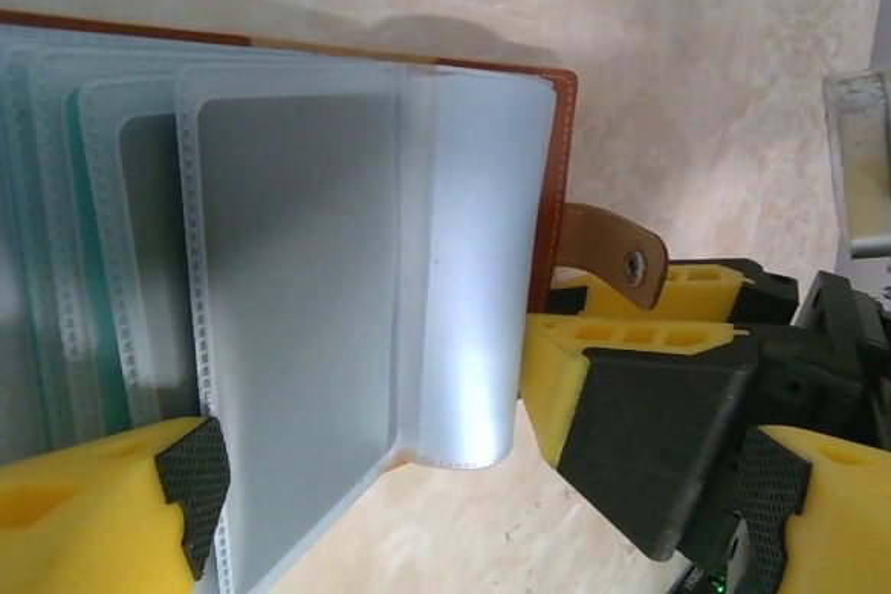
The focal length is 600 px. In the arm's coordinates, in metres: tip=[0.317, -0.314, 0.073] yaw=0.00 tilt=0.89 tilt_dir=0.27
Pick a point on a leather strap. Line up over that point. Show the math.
Leather strap: at (602, 243)
Spot straight below the gripper: (333, 376)
Error right in the picture ≈ 0.091 m
Error up in the picture ≈ 0.010 m
Picture right, in the arm's axes = (cos(yaw), sin(yaw)) = (cos(0.00), sin(0.00)) = (1.000, 0.000)
Picture up, in the arm's axes = (-sin(yaw), cos(yaw)) = (0.000, 1.000)
Move = error right × picture right + error up × picture up = 0.091 × (1.000, 0.000) + 0.010 × (0.000, 1.000) = (0.091, 0.010) m
Target = tip + move = (0.317, -0.314) + (0.091, 0.010) = (0.408, -0.304) m
Length of the move = √(0.091² + 0.010²) = 0.092 m
Lined up already (within 0.02 m)? 0.092 ≥ 0.02, so no
